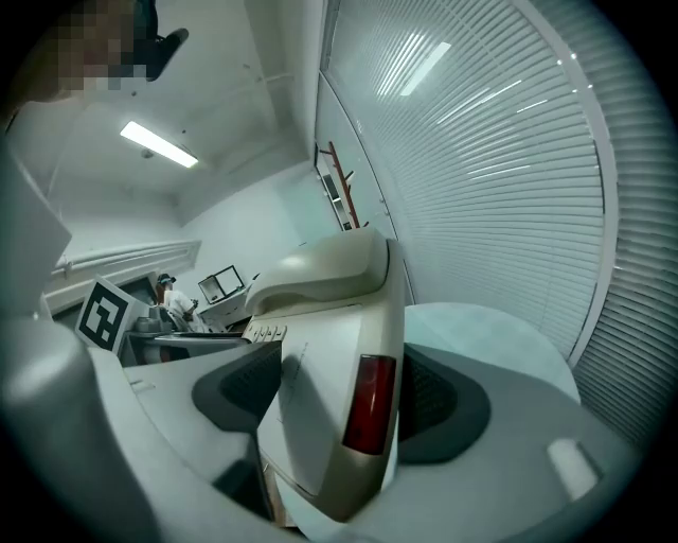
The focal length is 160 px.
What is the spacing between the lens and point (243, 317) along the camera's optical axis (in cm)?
301.9

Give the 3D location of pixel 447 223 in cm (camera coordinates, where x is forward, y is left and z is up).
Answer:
(62.4, -49.7, 19.5)

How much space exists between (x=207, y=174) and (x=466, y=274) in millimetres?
4037

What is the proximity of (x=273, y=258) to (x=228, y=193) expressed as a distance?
5.051 ft

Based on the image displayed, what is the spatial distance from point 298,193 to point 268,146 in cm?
110.5

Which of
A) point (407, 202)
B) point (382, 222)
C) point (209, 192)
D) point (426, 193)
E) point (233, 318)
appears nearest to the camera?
point (426, 193)

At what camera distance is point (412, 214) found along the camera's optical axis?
842 mm

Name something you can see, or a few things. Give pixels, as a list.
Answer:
- desk telephone (307, 371)

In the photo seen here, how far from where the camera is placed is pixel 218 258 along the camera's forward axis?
107.82 inches

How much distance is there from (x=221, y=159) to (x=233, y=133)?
0.676 meters

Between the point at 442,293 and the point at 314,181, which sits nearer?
the point at 442,293

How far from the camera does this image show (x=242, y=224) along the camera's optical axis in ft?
8.777

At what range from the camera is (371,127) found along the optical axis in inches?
30.04

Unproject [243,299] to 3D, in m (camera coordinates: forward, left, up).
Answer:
(2.781, 1.826, -0.641)

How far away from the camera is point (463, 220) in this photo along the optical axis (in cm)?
53.3

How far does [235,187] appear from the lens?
8.214 ft

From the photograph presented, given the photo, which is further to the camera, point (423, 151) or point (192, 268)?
point (192, 268)

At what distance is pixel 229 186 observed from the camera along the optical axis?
8.134ft
